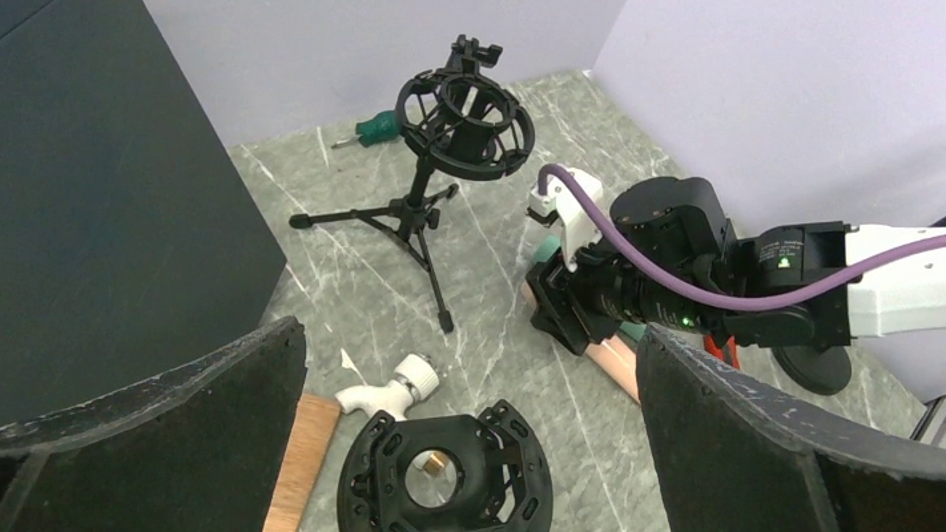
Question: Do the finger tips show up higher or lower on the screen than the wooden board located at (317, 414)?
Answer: In the image, the finger tips appear higher than the wooden board located at (317, 414).

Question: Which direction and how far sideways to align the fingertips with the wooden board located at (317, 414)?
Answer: 140 millimetres to the left, roughly.

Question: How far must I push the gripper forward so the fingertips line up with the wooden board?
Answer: About 119 millimetres, forward only.

